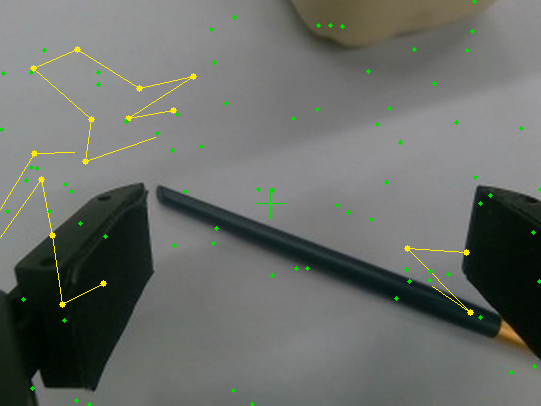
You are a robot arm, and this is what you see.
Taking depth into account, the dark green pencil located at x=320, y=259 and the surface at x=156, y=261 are 5.1 centimetres apart.
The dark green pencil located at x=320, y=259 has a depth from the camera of 12.4 centimetres.
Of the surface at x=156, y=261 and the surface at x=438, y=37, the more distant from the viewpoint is the surface at x=438, y=37.
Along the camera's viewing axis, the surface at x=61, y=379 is 6.8 centimetres out.
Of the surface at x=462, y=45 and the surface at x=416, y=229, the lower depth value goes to the surface at x=416, y=229.
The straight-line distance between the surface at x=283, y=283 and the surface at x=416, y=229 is 4.7 centimetres.
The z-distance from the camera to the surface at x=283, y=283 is 12.5 centimetres.
